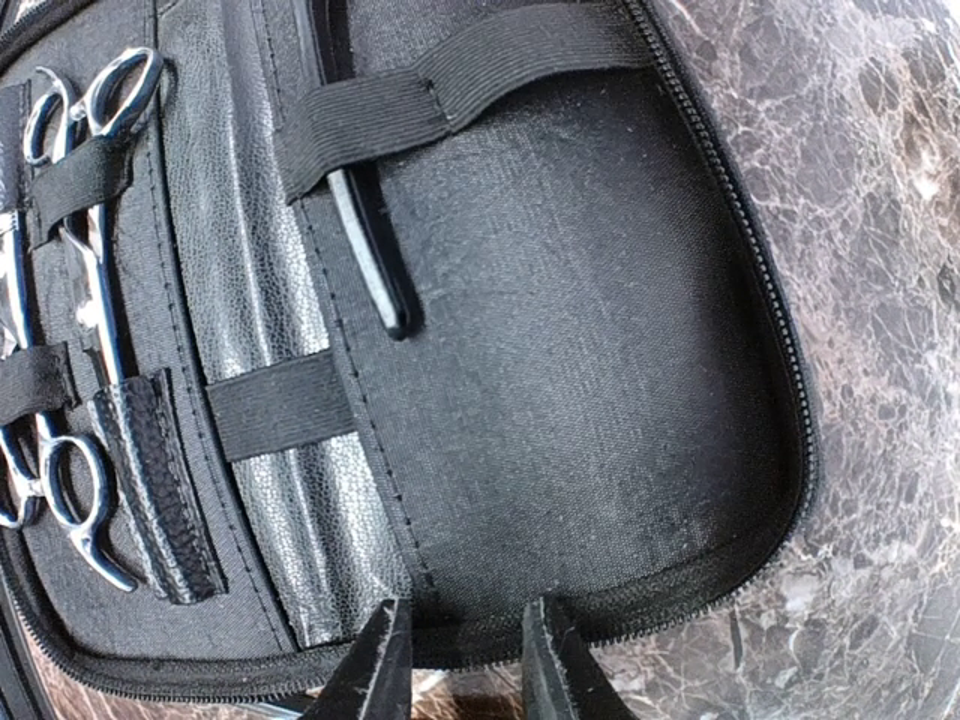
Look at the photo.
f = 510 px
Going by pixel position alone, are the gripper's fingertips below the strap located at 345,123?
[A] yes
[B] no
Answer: A
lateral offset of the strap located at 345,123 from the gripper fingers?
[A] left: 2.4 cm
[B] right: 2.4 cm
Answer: A
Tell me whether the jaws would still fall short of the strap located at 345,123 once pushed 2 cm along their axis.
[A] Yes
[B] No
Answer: A
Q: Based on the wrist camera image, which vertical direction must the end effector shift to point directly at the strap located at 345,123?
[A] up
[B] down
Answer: A
